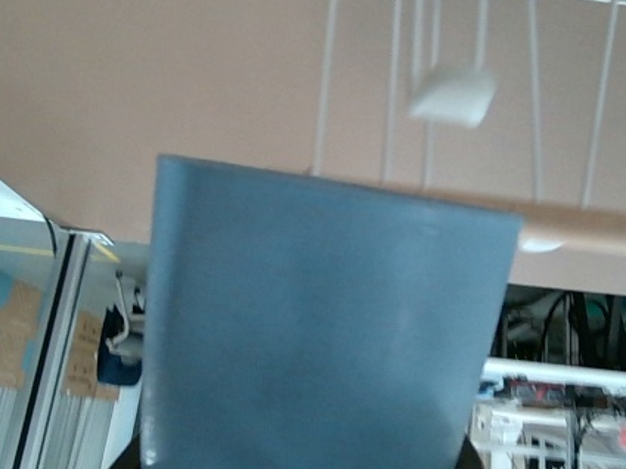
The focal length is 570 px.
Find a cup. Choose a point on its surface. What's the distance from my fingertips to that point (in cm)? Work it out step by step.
Where the fingertips would meet: at (302, 468), depth ≈ 16.4 cm
Cup: at (312, 381), depth ≈ 10.0 cm
Forward = object depth − fingertip depth = 10.0 − 16.4 = -6.4 cm
Right of the fingertips ≈ 0.6 cm
Down from the fingertips ≈ -4.0 cm
Distance = √(forward² + right² + down²) = √((-6.4)² + 0.6² + (-4.0)²) = 7.6 cm
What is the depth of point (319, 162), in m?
0.54
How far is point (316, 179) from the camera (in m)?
0.09
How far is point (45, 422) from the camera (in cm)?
81.3
